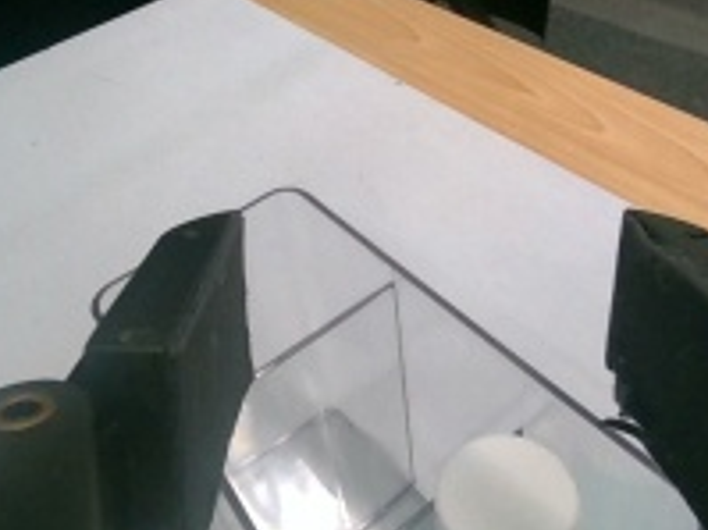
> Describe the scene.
Two dark gripper fingers reach over a clear container with a divider inside, set on a white surface. A round white object is at the bottom of the view, by the container. A strip of light wood runs along the edge of the white surface, with a dark area beyond it.
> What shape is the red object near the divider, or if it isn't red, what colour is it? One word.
White
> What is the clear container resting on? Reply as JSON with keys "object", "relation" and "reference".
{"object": "clear container", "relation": "on", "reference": "white surface"}
> Can you tell if point (535, 23) is more than 80 cm away from the camera? Write 1 for yes and 0 for no.
1
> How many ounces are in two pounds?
There are 32 ounces in two pounds.
> Give me the depth of the point at (510, 524). Measure in centimetres.
13.9 cm
